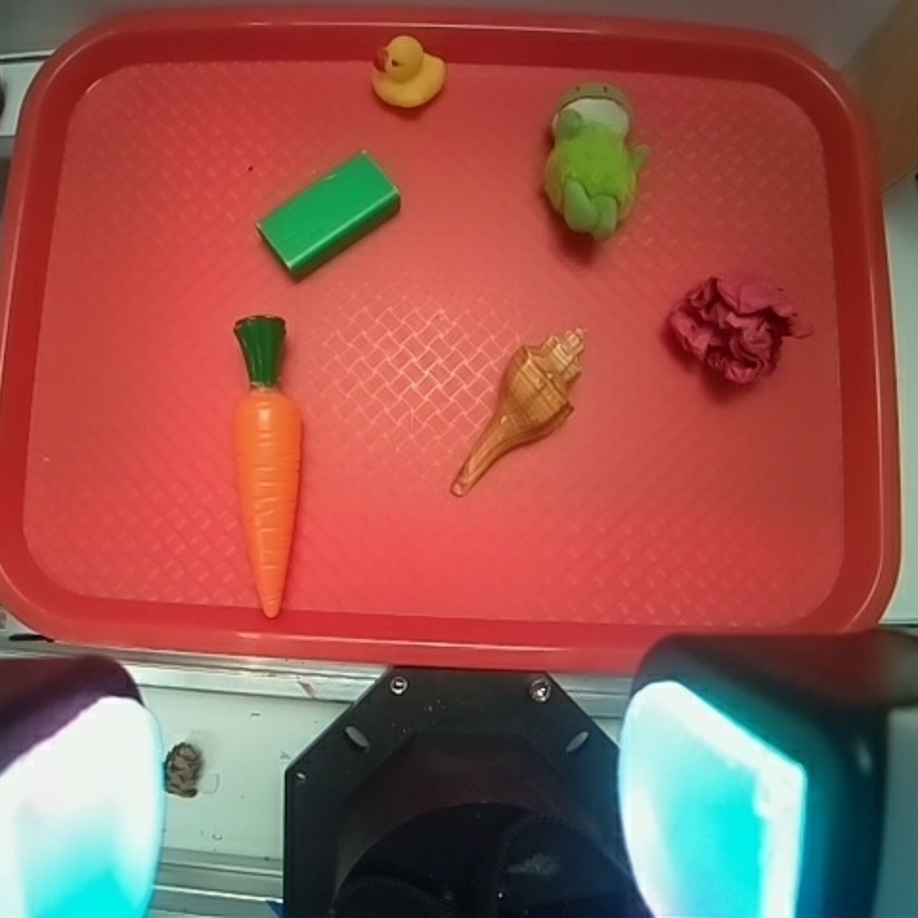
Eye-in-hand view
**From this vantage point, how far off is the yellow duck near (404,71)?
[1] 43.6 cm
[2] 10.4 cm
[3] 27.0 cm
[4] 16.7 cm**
[3]

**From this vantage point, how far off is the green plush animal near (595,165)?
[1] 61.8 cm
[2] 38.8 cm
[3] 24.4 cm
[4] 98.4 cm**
[3]

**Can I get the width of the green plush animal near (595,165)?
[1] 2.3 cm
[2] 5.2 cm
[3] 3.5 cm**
[3]

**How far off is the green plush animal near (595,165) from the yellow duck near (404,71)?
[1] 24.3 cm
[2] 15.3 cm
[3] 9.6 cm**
[3]

